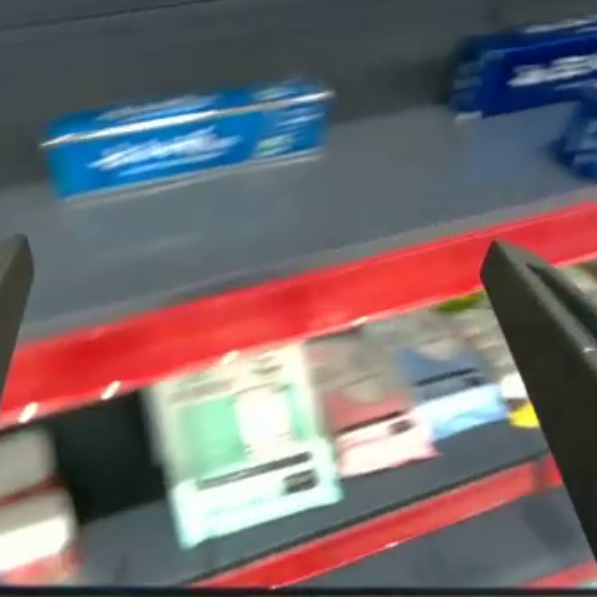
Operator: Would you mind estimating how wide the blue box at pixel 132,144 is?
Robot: about 0.052 meters
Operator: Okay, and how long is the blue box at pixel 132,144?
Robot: about 0.193 meters
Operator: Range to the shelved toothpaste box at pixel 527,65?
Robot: about 0.446 meters
